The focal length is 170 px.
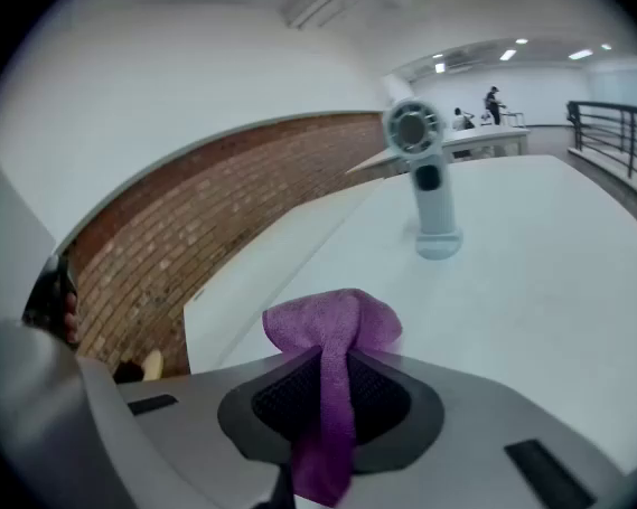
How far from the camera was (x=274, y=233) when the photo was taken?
728 millimetres

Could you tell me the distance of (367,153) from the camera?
7.488 ft

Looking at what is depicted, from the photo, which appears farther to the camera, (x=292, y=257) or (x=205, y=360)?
(x=292, y=257)

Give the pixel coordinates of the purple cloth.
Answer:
[331,324]

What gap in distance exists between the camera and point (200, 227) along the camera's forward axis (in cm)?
96.0

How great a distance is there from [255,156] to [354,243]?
4.132 ft

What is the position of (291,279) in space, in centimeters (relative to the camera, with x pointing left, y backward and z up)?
(5.4, -33.4, -4.9)

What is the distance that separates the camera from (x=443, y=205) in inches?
7.40

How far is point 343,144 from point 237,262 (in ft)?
6.372

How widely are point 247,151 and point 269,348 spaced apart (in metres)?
1.382

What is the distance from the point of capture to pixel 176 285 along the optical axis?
0.846 metres

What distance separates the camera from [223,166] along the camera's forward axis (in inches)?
40.78

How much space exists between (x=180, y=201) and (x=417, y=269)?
4.021 feet

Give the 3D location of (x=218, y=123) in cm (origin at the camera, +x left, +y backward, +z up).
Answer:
(65.7, -88.5, 85.2)

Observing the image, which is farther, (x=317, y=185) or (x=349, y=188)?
(x=317, y=185)

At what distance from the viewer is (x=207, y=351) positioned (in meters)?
0.272

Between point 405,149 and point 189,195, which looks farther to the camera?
point 189,195

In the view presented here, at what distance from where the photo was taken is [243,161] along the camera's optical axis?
1.128 metres
